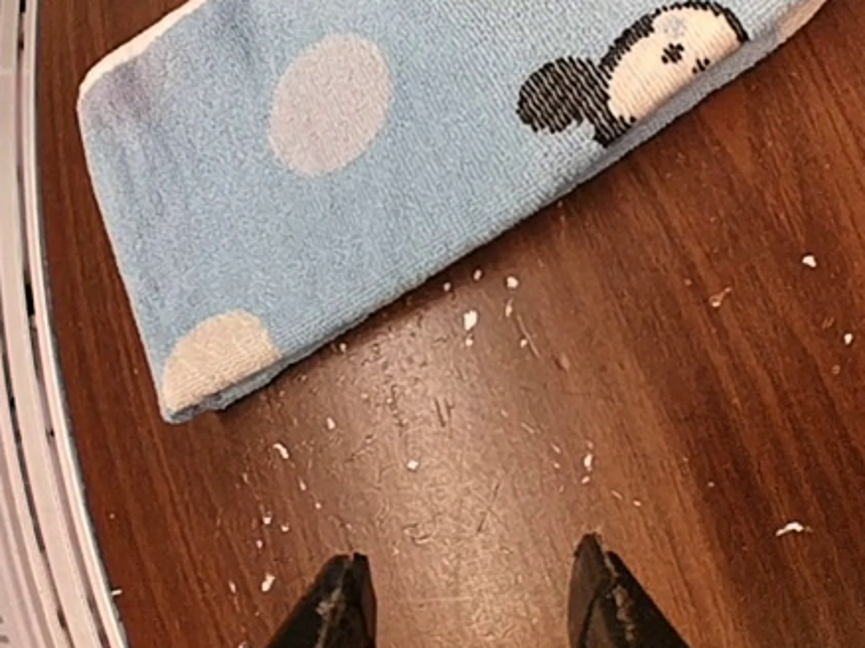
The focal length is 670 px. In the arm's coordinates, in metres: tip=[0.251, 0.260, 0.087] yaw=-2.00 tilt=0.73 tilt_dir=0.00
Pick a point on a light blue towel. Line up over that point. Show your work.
Light blue towel: pixel (455, 42)
Spot straight below the gripper: (577, 501)
Error right in the picture ~ -0.025 m
Error up in the picture ~ 0.124 m
Picture right, in the arm's axes = (cos(yaw), sin(yaw)) = (cos(-2.00), sin(-2.00)) = (-0.416, -0.909)
Picture up, in the arm's axes = (-sin(yaw), cos(yaw)) = (0.909, -0.416)
Move = error right * picture right + error up * picture up = -0.025 * (-0.416, -0.909) + 0.124 * (0.909, -0.416) = (0.123, -0.029) m
New position = tip + move = (0.251, 0.260) + (0.123, -0.029) = (0.374, 0.231) m
Distance to move = sqrt(0.123**2 + (-0.029)**2) = 0.126 m
Lined up before moving (within 0.02 m)? 0.126 >= 0.02, so no
